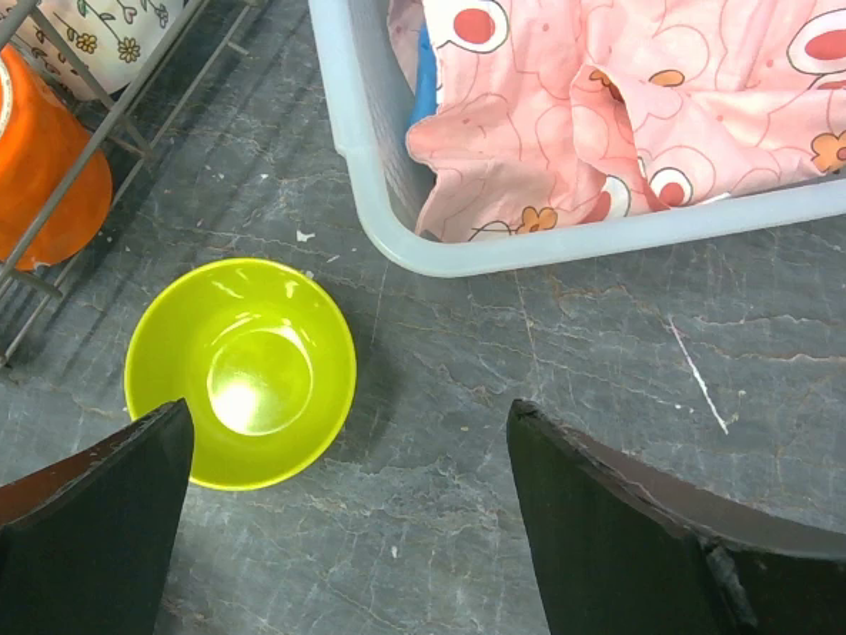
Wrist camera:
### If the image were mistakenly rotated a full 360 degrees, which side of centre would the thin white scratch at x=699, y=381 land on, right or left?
right

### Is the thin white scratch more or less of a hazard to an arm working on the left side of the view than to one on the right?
less

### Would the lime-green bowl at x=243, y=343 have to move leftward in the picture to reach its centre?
no

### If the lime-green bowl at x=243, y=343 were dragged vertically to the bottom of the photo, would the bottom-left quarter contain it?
yes

